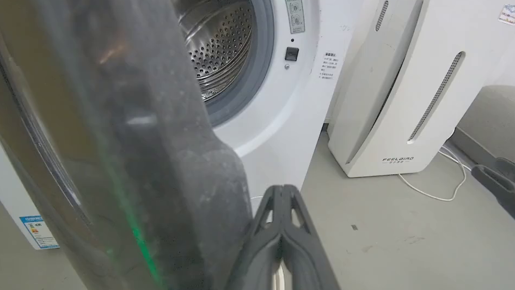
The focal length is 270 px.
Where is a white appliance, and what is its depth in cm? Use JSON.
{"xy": [441, 32], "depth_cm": 66.3}
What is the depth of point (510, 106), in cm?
111.8
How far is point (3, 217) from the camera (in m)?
0.626
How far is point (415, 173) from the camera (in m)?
1.119
